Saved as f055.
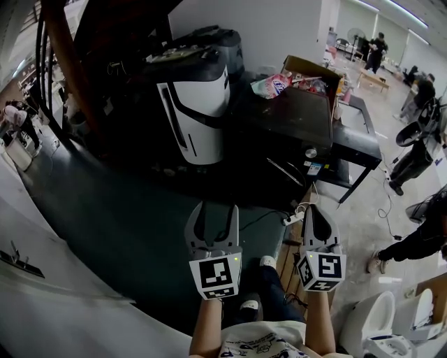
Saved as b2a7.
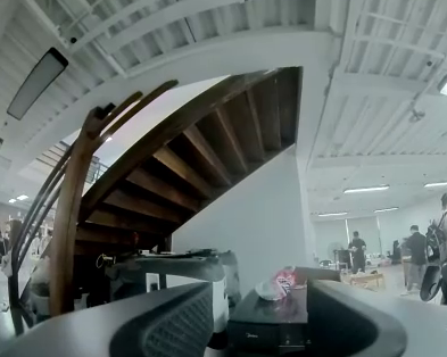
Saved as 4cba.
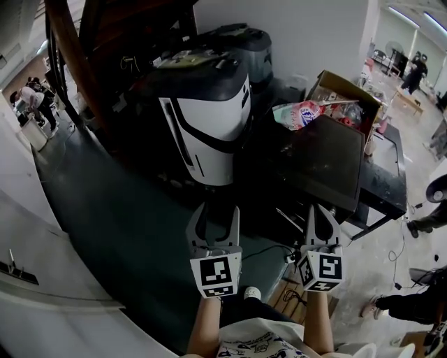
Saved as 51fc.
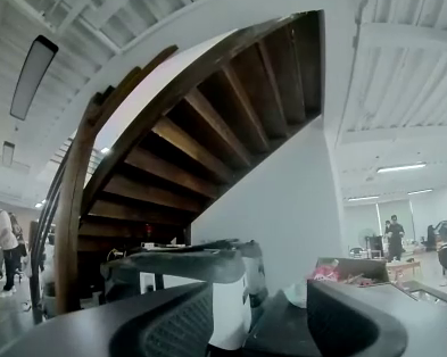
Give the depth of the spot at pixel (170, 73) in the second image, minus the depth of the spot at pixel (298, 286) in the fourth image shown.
0.79 metres
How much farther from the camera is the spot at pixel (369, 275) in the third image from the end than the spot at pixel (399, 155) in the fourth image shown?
0.69 metres
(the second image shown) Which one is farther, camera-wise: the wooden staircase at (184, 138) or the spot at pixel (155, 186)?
The spot at pixel (155, 186)
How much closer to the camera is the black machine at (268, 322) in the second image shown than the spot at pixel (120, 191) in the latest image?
0.81 metres
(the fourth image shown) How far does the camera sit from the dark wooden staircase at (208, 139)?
1.55 metres
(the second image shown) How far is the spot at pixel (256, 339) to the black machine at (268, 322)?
0.10 metres
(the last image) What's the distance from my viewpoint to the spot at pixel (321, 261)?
1.15 metres
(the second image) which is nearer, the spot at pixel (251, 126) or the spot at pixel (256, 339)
The spot at pixel (256, 339)
